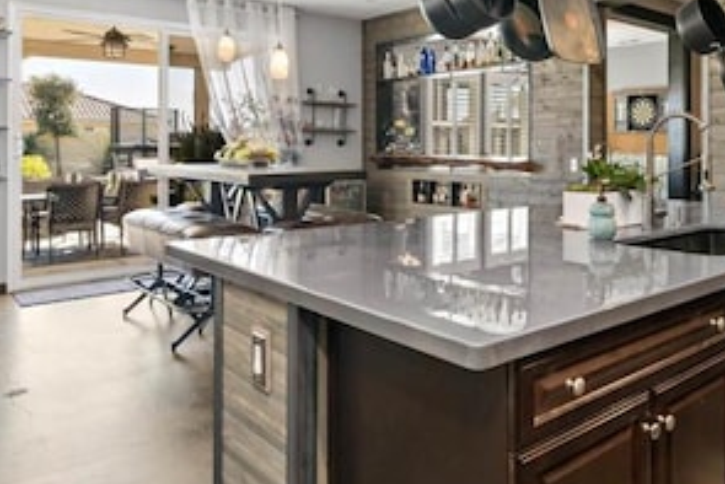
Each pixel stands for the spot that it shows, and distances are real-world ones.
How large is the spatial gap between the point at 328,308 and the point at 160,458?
72.4 inches

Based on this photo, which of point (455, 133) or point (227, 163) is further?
point (455, 133)

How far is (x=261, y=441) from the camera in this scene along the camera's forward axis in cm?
171

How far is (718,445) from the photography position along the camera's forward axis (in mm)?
1563

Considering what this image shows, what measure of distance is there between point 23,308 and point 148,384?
222 centimetres

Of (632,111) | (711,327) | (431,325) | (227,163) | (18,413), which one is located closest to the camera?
(431,325)

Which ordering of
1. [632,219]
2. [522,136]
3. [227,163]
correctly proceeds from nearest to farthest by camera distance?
[632,219] < [227,163] < [522,136]

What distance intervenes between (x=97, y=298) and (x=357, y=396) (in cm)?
464

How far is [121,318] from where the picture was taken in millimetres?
5064

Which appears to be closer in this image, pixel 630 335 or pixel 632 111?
pixel 630 335

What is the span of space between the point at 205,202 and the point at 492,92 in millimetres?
2736

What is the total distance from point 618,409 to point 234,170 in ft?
11.5

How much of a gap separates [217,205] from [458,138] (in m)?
2.37

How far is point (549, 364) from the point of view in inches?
45.9

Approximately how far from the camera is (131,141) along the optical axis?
6960 mm

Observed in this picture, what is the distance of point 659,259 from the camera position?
5.40ft

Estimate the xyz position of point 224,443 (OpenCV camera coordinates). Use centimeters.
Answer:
(-32, 49, 189)

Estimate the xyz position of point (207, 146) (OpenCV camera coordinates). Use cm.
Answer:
(-124, -83, 581)

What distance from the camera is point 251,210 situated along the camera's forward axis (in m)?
4.98

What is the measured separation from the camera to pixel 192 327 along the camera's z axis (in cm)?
447

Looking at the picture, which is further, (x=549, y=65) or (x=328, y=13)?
(x=328, y=13)

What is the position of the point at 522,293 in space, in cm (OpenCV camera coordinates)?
(33, 10, 137)

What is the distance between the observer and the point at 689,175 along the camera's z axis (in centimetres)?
495
